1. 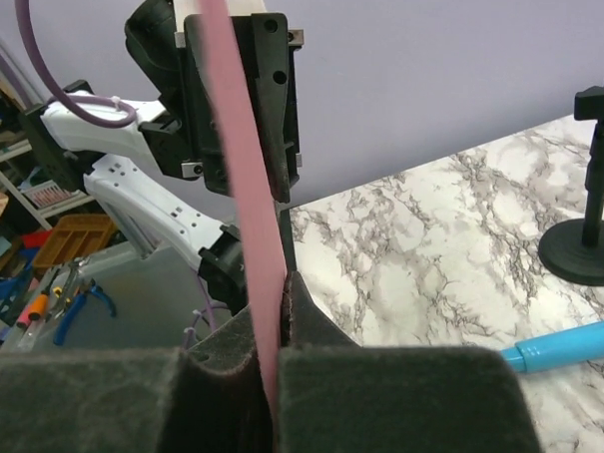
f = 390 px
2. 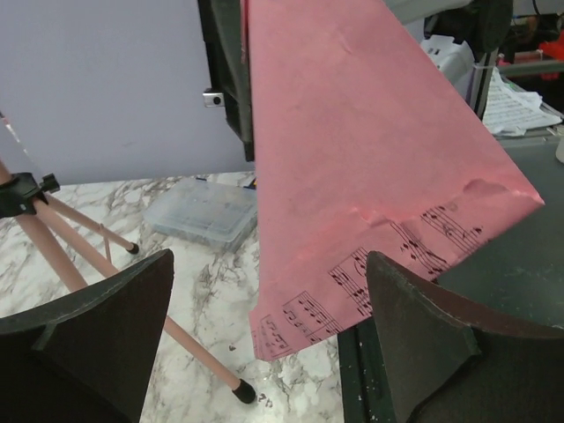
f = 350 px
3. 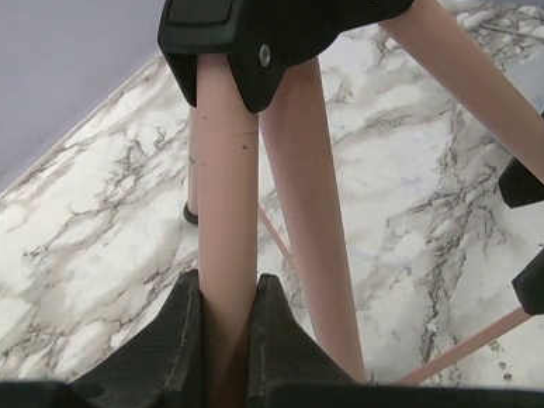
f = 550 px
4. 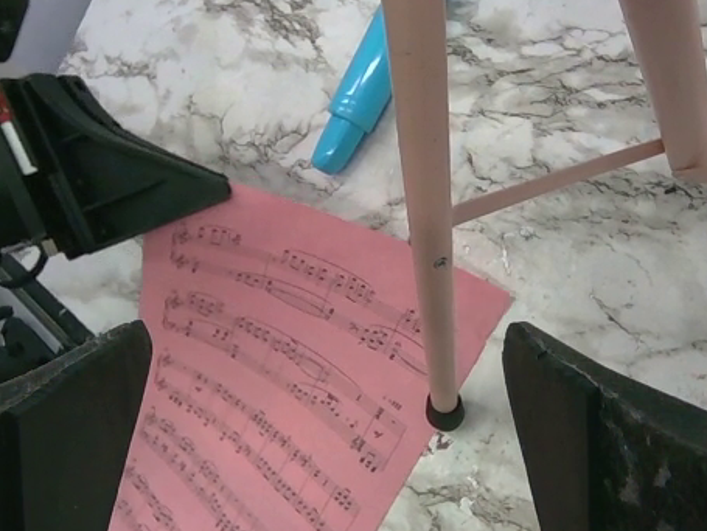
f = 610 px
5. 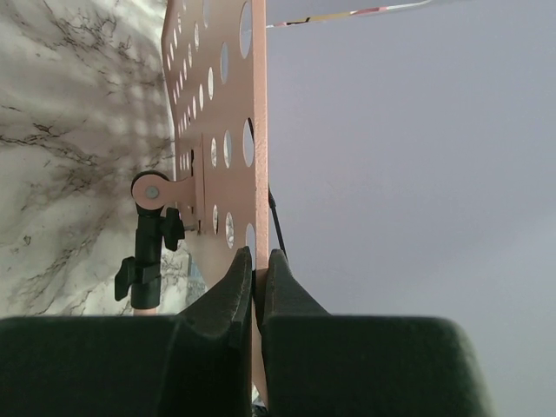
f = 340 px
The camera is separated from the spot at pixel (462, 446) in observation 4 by 322 mm.
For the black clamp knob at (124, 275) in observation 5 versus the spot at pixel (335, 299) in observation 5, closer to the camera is the black clamp knob at (124, 275) in observation 5.
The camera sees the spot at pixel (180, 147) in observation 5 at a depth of 383 mm.
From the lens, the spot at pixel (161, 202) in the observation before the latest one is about 338 mm away.
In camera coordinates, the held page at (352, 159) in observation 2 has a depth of 149 mm.
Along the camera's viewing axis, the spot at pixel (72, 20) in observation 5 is 312 mm out.
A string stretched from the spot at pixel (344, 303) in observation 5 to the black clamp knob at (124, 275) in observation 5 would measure 511 mm.
